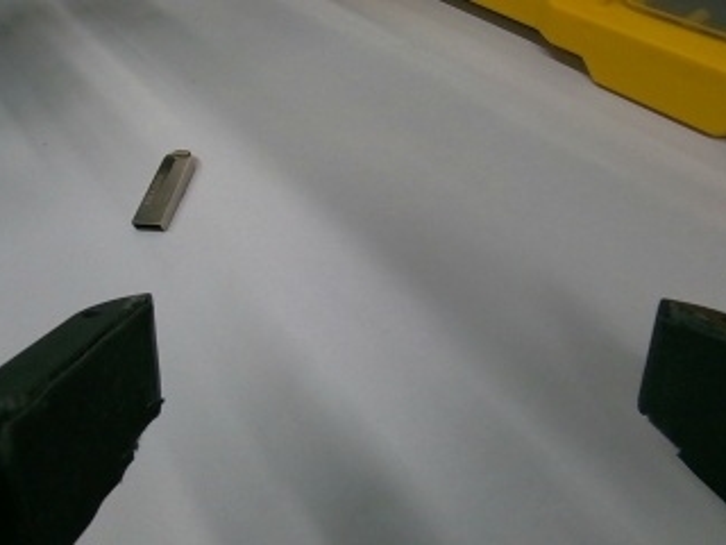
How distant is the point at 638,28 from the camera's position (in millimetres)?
181

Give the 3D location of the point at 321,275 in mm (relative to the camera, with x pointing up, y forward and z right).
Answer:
(-1, 161, -14)

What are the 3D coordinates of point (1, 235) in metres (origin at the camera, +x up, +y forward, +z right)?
(0.015, 0.188, -0.142)

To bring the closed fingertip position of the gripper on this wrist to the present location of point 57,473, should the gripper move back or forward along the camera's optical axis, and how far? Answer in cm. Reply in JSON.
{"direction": "back", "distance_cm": 5.1}

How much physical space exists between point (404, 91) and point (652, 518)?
168 mm

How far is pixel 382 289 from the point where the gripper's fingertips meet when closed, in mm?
44

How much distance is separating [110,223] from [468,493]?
156mm

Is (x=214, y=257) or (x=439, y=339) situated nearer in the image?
(x=439, y=339)

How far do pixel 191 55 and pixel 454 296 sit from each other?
0.183 metres

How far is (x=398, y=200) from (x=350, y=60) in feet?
0.283

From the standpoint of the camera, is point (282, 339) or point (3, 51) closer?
point (282, 339)

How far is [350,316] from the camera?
0.152 m

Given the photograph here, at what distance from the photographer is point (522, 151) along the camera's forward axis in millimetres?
180

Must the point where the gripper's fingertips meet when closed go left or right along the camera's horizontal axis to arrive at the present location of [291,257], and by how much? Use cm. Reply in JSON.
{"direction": "left", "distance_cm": 3.0}

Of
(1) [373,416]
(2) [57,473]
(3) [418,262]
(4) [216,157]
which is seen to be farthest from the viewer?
(4) [216,157]

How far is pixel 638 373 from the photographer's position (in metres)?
0.134

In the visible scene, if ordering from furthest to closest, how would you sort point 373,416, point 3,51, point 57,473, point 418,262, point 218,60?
point 3,51
point 218,60
point 418,262
point 373,416
point 57,473

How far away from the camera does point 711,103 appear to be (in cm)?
17.6

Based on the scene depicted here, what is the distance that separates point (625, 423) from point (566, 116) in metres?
0.114

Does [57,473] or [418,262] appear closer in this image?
[57,473]

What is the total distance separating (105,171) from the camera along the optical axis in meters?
0.201

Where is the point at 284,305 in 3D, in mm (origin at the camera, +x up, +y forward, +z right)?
(-10, 157, -25)

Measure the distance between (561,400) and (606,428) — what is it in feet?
0.040

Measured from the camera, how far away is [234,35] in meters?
0.244

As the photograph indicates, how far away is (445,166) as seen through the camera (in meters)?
0.181

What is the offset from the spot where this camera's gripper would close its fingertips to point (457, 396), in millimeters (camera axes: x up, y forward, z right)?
(-27, 23, 20)

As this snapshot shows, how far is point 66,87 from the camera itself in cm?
23.9
